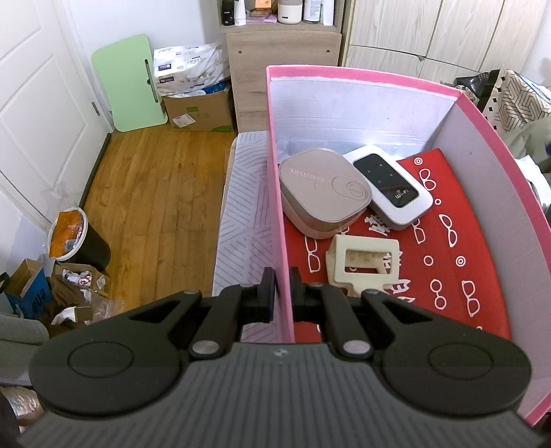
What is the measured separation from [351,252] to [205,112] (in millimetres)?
1260

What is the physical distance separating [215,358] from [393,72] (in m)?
1.214

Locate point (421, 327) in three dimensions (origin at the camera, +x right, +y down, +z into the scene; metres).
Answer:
(0.042, 0.034, 0.061)

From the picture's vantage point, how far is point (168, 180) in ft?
3.860

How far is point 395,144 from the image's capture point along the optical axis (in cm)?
25.8

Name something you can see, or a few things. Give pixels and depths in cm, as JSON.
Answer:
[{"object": "pink box", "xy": [362, 77], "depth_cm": 19.4}, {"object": "cream hair clip", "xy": [364, 263], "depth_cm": 17.8}, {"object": "striped cover", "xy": [244, 206], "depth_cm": 22.8}, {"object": "beige rounded case", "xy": [323, 191], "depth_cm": 20.0}, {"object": "black bin", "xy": [79, 241], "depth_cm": 73.1}, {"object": "green board", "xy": [128, 82], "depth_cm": 114.3}]

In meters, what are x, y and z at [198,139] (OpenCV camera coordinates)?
(-0.431, -0.401, 1.317)

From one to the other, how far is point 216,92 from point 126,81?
582 millimetres

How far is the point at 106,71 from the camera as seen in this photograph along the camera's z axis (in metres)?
1.055

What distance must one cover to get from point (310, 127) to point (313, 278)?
0.459 ft

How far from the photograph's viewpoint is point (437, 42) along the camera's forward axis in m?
0.760

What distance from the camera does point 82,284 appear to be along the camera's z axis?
74.8 cm

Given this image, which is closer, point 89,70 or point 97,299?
point 97,299

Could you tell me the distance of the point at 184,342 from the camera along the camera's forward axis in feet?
0.222

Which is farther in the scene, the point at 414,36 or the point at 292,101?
the point at 414,36

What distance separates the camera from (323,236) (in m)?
0.198

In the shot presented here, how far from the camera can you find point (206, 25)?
0.996 meters

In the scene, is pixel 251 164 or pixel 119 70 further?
pixel 119 70
